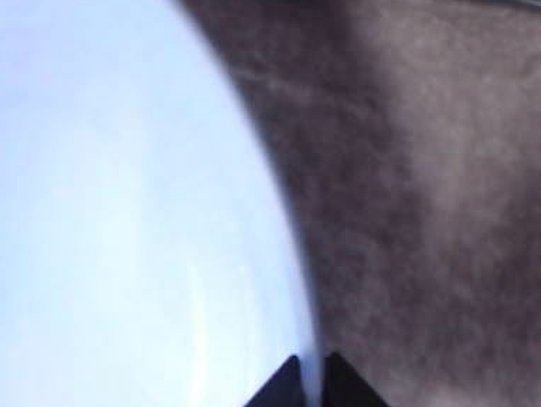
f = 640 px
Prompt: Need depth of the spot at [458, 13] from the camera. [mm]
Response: Roughly 114 mm.

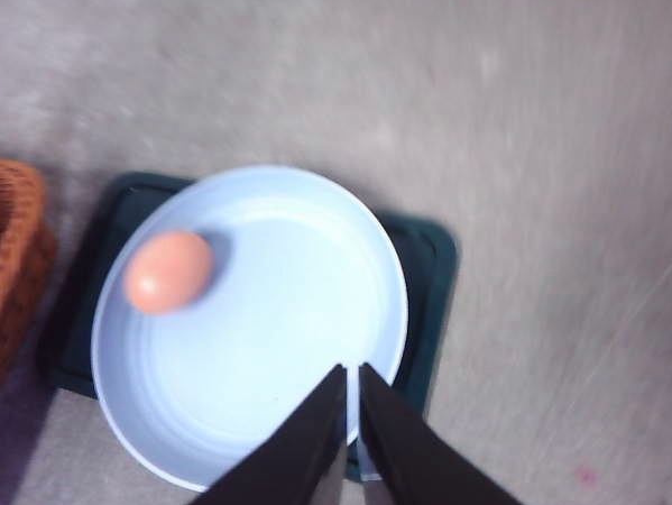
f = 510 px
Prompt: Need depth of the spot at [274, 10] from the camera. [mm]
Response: Roughly 435 mm.

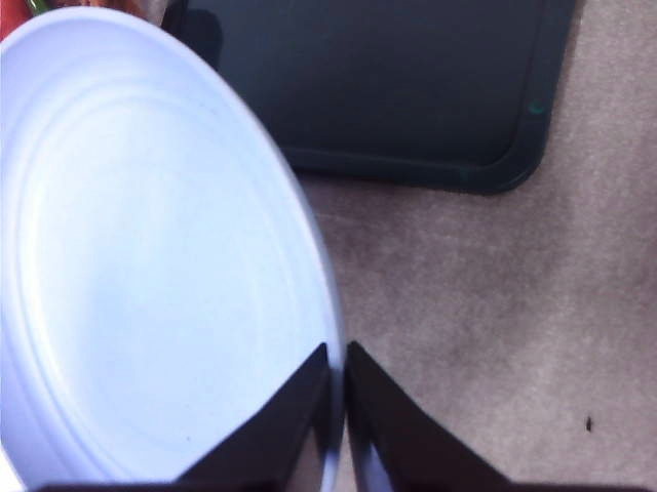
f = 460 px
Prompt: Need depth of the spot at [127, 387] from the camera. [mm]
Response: Roughly 179 mm.

